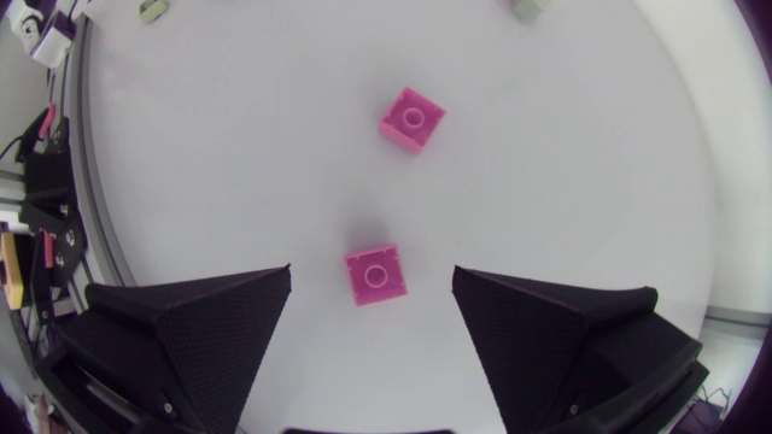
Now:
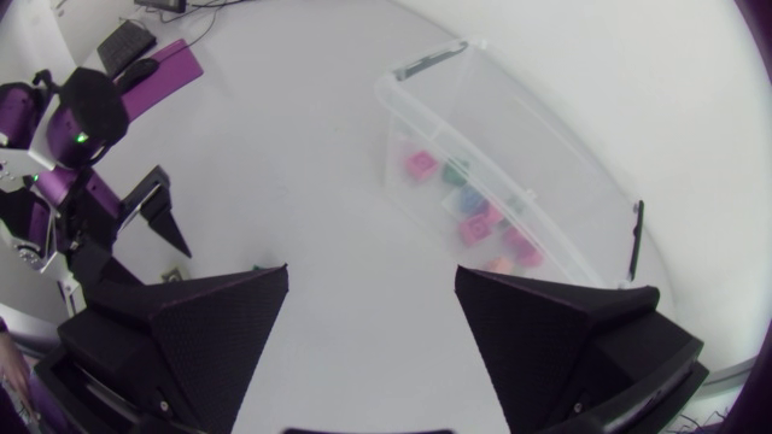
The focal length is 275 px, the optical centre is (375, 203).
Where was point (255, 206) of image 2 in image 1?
out of view
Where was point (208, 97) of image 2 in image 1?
out of view
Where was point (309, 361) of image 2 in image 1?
[257, 37]
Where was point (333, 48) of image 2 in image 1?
out of view
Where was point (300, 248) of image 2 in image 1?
out of view
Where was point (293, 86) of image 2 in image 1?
out of view
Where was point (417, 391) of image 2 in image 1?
[395, 79]
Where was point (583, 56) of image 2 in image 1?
out of view
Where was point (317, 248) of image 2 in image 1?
out of view
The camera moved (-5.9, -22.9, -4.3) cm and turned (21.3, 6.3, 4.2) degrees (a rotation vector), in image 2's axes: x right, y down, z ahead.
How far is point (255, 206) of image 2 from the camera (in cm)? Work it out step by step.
In image 1: out of view, so can't triangulate
Depth ~ 32.7 cm
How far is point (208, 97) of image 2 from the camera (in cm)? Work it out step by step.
In image 1: out of view, so can't triangulate
Depth ~ 40.3 cm
